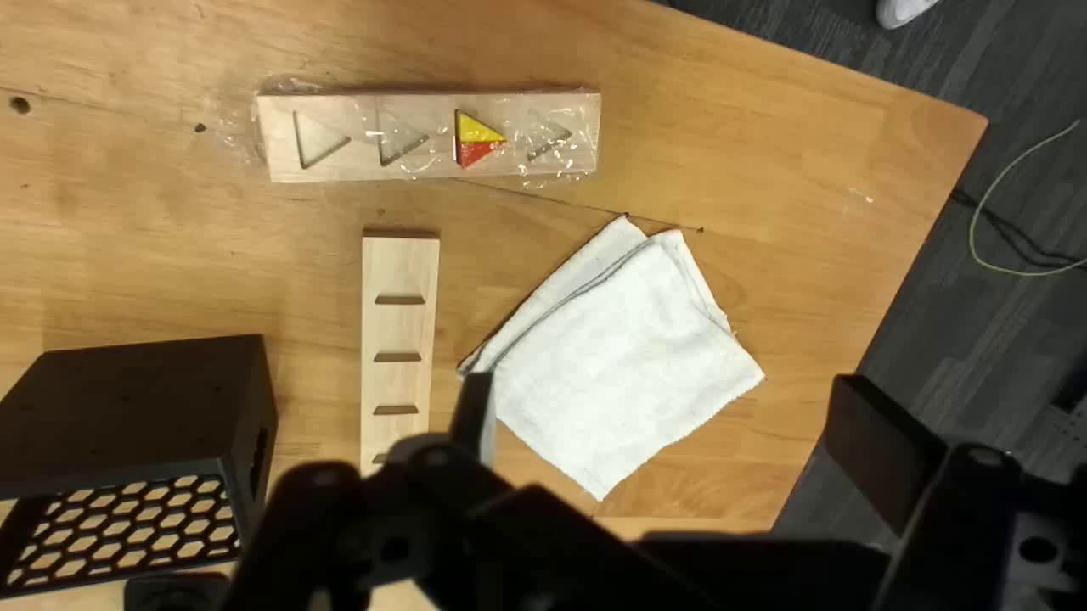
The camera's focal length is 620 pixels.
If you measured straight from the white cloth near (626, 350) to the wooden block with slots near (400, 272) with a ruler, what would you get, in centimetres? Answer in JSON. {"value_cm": 20.6}
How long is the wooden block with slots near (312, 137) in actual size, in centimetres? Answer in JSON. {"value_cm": 21.3}
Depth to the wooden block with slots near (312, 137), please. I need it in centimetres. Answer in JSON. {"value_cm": 38.3}
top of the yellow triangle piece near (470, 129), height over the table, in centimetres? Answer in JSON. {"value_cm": 2.9}
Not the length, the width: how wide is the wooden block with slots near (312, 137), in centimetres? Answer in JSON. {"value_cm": 5.2}
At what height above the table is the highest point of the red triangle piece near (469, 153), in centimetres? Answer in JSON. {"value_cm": 2.8}
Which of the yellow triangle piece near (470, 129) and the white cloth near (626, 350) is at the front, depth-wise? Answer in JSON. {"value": "yellow triangle piece"}
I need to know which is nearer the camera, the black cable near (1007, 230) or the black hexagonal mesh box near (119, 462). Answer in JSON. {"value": "black hexagonal mesh box"}
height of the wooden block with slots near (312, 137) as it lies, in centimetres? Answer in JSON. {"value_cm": 2.9}
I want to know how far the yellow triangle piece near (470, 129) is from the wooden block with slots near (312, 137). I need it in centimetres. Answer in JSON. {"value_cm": 9.7}
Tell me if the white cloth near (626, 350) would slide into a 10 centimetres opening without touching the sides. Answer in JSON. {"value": false}
